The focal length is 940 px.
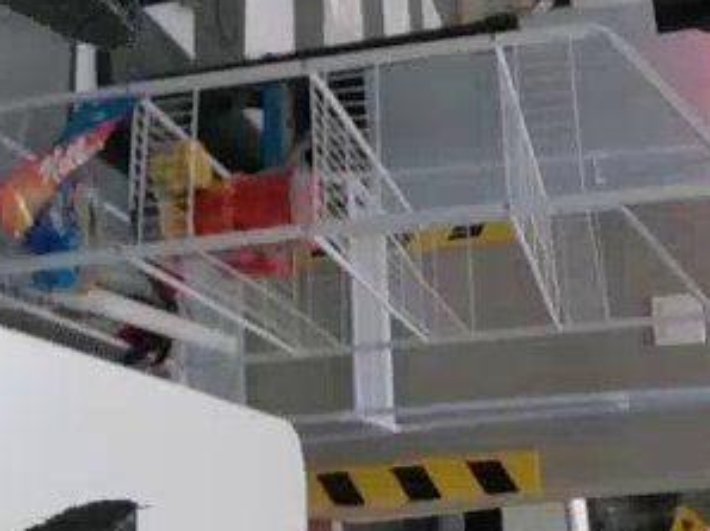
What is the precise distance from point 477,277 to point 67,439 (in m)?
1.97

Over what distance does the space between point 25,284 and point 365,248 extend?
0.85 meters

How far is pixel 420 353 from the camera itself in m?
2.35

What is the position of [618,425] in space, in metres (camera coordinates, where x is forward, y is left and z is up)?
(2.130, -0.617, -0.375)

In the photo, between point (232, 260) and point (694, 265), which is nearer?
point (232, 260)

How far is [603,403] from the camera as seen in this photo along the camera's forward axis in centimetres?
192.2

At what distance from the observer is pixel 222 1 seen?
2714 millimetres

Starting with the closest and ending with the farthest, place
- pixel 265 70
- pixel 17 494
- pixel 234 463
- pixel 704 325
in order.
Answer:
pixel 17 494, pixel 234 463, pixel 265 70, pixel 704 325

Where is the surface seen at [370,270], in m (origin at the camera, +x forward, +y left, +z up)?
(2.223, -0.043, -0.011)

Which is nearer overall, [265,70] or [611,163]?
[265,70]

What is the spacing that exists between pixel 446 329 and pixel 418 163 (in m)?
0.42

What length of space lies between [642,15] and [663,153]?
451mm

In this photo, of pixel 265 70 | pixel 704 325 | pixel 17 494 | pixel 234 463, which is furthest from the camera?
pixel 704 325

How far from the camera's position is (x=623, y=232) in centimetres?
226.0

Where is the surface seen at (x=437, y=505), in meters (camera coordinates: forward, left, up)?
(2.556, -0.229, -0.659)

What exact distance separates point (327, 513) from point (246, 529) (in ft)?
6.26

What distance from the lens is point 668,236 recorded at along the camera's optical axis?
2.22 meters

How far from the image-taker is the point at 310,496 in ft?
7.68

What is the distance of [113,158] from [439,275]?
853 mm

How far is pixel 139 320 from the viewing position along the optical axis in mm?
1777

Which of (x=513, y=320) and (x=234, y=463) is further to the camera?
(x=513, y=320)

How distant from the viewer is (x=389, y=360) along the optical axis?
2116 mm

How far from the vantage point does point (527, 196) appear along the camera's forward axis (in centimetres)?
132.2
